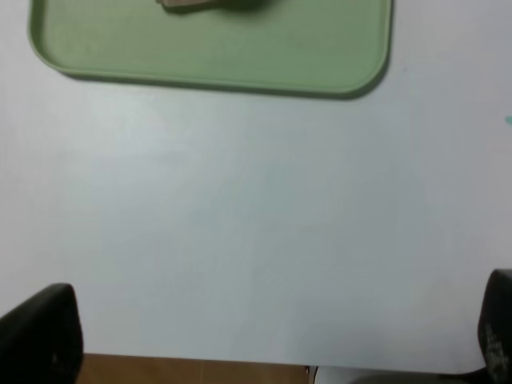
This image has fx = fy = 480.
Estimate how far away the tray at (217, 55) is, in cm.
36.6
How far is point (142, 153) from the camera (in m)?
0.378
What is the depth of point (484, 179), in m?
0.364
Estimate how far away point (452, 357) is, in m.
0.359
